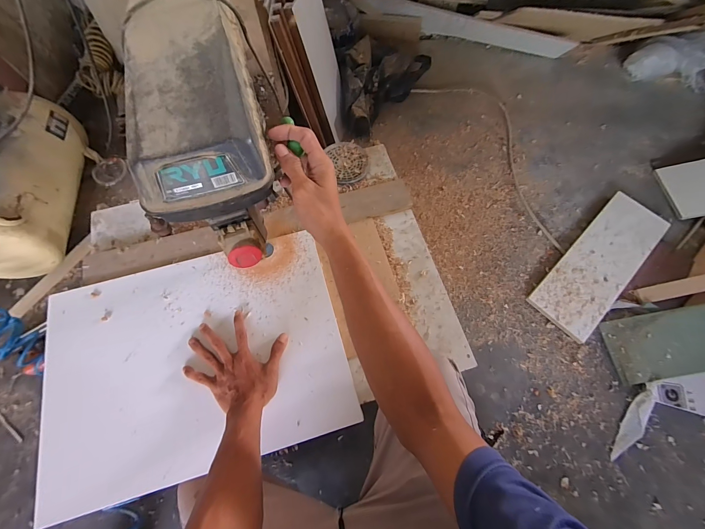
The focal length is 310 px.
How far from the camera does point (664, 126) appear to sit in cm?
109.7

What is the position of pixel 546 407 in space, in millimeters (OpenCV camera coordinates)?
(472, 347, 756)

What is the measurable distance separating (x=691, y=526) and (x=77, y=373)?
4.158 feet

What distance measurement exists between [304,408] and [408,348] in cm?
28.3

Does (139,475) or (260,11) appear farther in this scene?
(260,11)

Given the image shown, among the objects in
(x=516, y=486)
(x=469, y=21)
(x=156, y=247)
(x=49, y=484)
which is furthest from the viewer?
(x=469, y=21)

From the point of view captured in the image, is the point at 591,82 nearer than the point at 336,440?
No

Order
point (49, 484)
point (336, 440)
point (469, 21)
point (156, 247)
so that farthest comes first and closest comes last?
1. point (469, 21)
2. point (336, 440)
3. point (156, 247)
4. point (49, 484)

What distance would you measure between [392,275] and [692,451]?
79.6 centimetres

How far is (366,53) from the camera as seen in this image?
94.0cm

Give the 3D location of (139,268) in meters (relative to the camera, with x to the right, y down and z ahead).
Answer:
(-0.440, 0.010, 0.643)

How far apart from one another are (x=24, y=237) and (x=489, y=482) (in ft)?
3.300

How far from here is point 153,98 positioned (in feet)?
1.091

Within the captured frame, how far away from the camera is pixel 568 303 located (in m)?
0.822

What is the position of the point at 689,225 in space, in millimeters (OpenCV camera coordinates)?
(992, -114, 917)

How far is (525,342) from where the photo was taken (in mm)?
814

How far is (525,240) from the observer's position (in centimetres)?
92.9

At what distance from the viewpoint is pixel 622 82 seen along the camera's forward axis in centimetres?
116.9

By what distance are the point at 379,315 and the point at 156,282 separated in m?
0.495

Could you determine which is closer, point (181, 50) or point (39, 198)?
point (181, 50)

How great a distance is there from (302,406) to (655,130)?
1.459m

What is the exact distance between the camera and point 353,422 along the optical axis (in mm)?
537

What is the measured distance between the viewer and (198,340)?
57.3 centimetres
